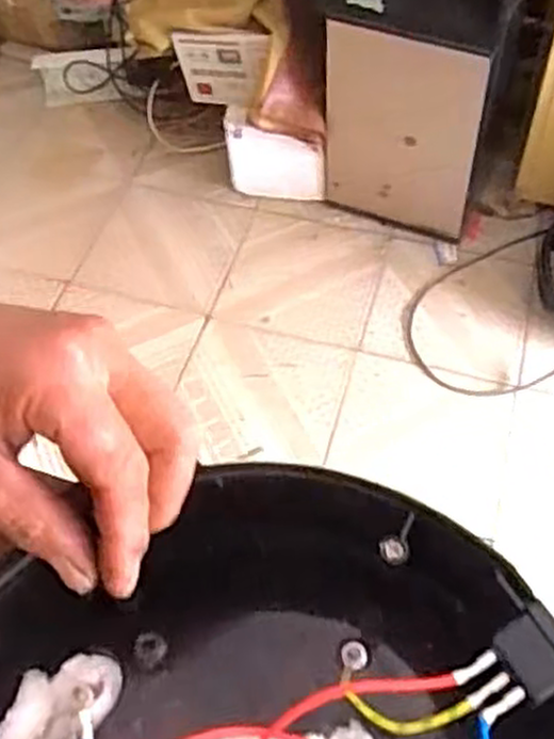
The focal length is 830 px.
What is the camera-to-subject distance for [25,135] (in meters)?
1.91

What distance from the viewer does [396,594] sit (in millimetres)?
330

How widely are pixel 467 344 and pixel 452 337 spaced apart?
3.2 cm

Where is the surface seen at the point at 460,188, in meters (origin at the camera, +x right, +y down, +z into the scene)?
(0.349, -0.346, 1.523)

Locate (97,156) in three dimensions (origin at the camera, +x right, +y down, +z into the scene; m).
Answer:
(-0.402, -0.486, 1.847)

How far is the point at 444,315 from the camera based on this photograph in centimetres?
155.7

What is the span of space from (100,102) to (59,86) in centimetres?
10.7

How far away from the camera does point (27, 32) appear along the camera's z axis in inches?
74.94

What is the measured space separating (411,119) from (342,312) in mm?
385

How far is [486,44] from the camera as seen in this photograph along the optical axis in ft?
4.07

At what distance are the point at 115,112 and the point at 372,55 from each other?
719 mm

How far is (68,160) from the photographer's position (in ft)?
6.15

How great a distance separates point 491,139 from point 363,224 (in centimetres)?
42.2

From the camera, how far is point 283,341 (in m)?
1.55

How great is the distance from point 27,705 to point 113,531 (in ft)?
0.29

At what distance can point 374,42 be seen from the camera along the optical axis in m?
1.31

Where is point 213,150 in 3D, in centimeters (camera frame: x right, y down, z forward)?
(-13.5, -47.8, 176.5)

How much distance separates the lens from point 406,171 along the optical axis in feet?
4.99
